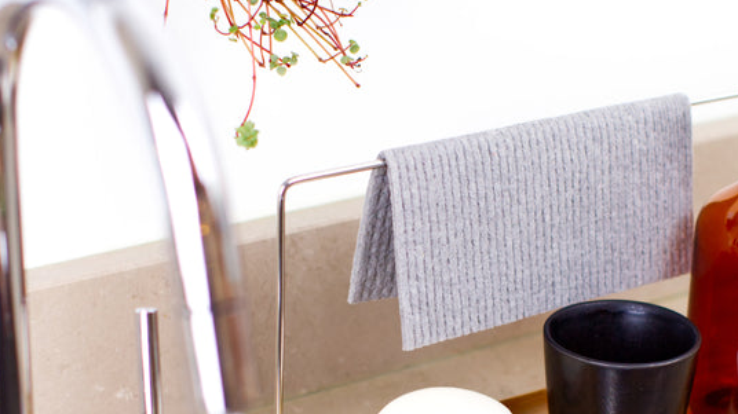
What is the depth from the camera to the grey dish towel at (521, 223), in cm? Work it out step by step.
Edges: (352, 264), (692, 197)
Physical span across the line of sight ≈ 24.2 cm
Apparent span = √((692 − 352)² + (264 − 197)²) = 347 px
Focal length ≈ 1330 px
Depth = focal length × physical span ÷ apparent span = 1330 × 24.2 ÷ 347 = 92.8 cm
